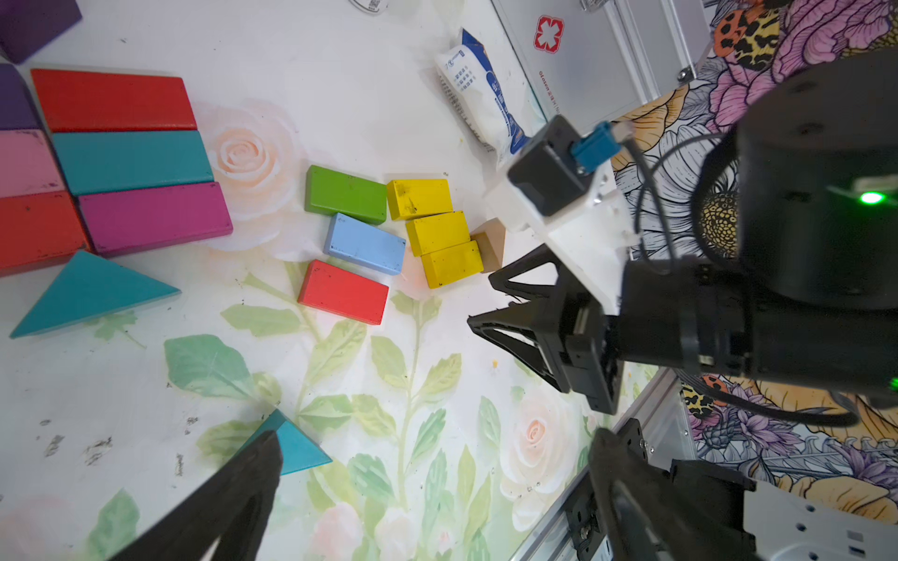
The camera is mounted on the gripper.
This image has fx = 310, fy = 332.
I need to move sideways to line up with the teal end triangle at 95,289, and the move is 16.0 cm to the left.
To aim the arm at the green block at 344,193, jog it 7.3 cm to the left and 2.9 cm up.
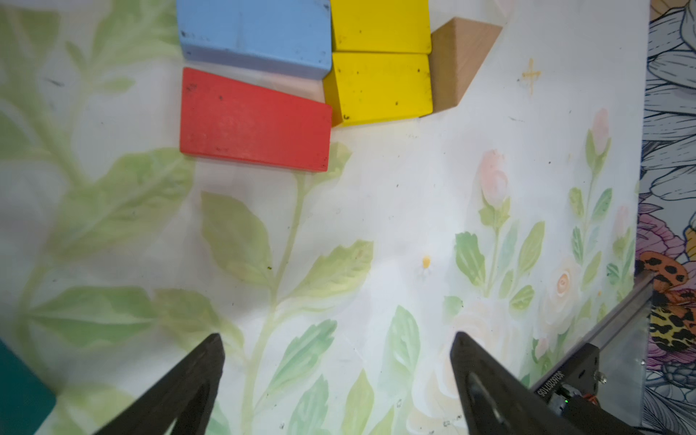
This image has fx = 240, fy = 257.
I need to move sideways to line up with the tan triangle, and the move is 6.6 cm to the right.
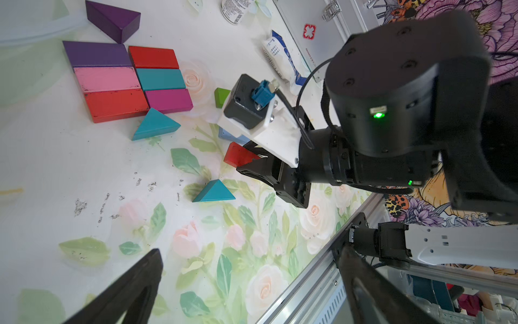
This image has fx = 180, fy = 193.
I need to move sideways to line up with the teal end triangle at 157,124, and the move is 12.2 cm to the left.
